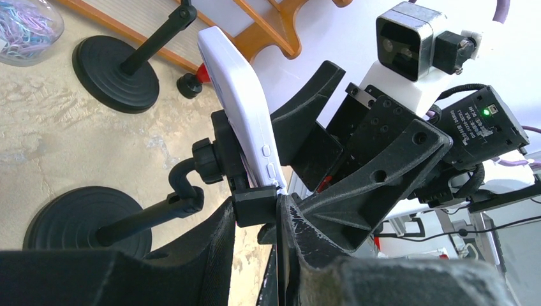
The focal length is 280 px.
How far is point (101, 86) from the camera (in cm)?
33.4
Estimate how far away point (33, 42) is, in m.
0.267
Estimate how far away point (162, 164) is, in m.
0.385
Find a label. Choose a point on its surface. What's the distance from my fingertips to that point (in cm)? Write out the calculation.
Where the fingertips would meet: at (260, 202), depth: about 14.8 cm
Label: at (472, 130), depth: about 21.2 cm
Forward = object depth - fingertip depth = 21.2 - 14.8 = 6.4 cm
Right of the fingertips: about 16.3 cm
Down from the fingertips: about -4.5 cm
Distance = sqrt(forward^2 + right^2 + down^2) = sqrt(6.4^2 + 16.3^2 + (-4.5)^2) = 18.1 cm
